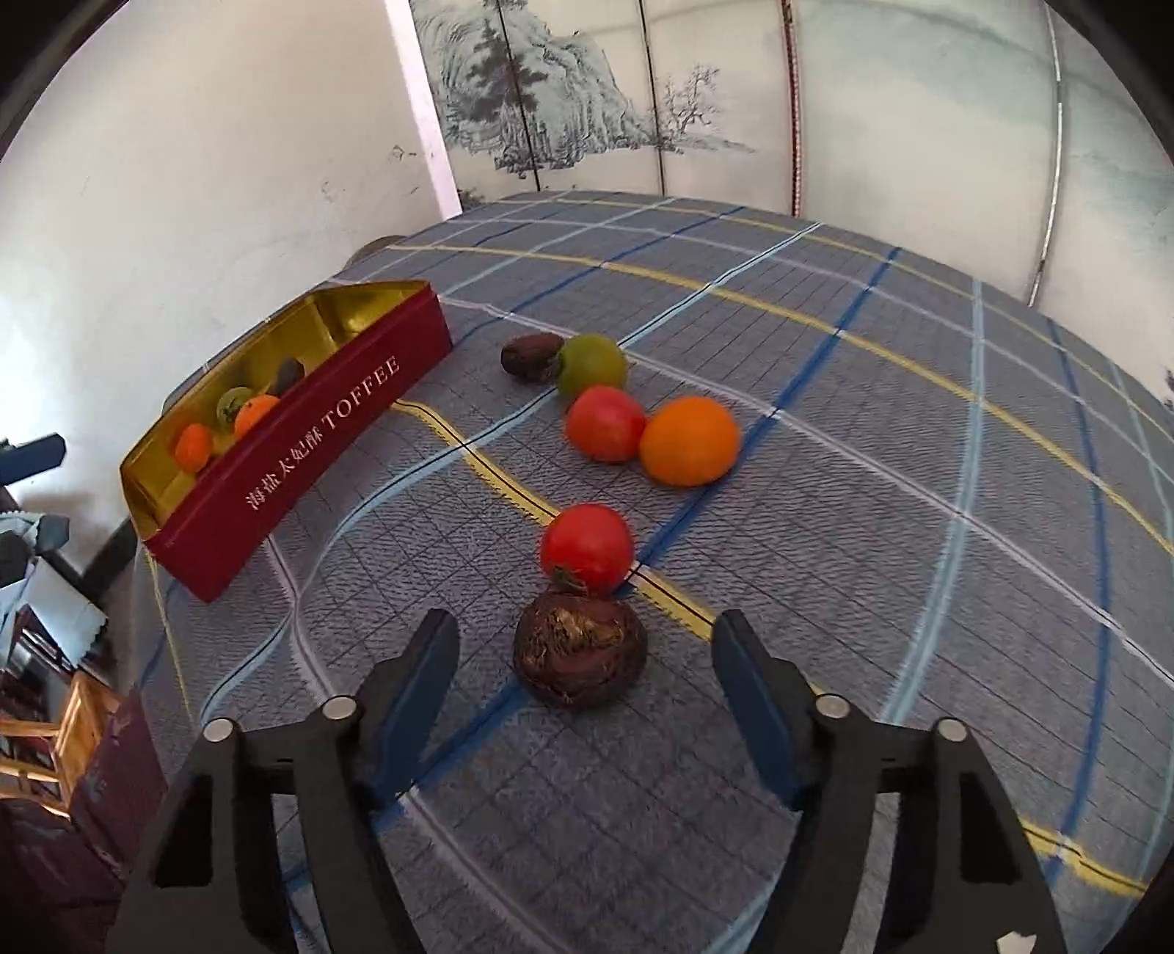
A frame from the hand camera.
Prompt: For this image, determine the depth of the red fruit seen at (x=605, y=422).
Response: 17.9 cm

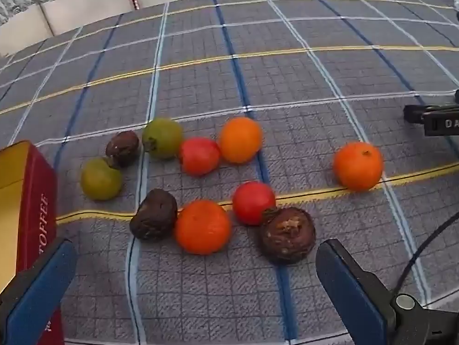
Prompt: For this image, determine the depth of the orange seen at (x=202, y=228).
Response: 18.8 cm

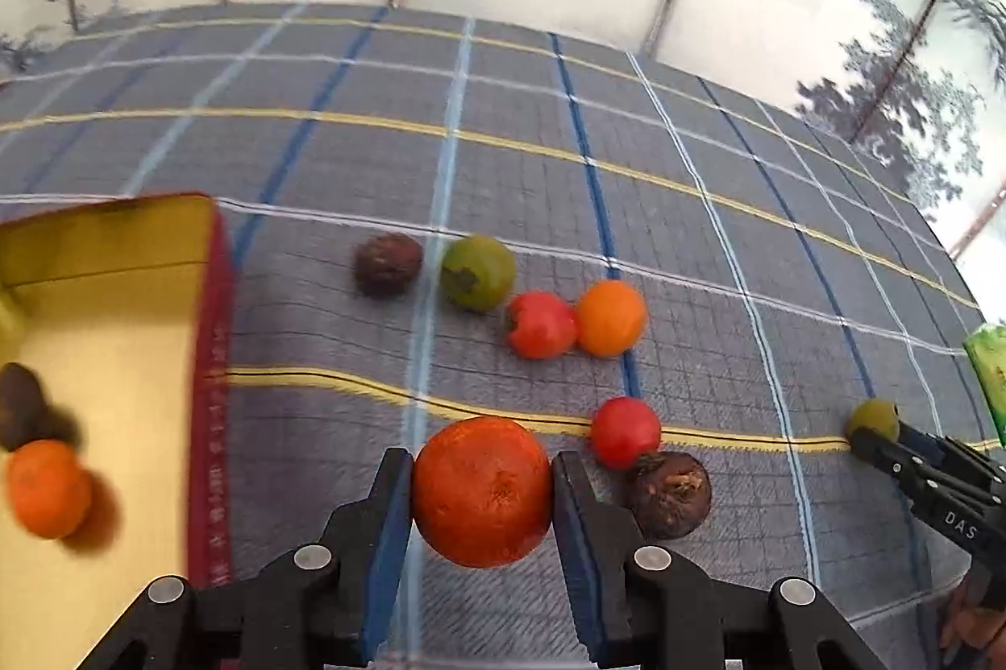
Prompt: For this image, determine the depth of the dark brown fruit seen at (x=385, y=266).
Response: 22.2 cm

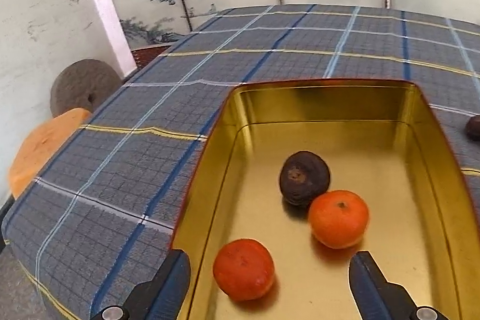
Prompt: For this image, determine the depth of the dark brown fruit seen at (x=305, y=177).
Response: 21.2 cm

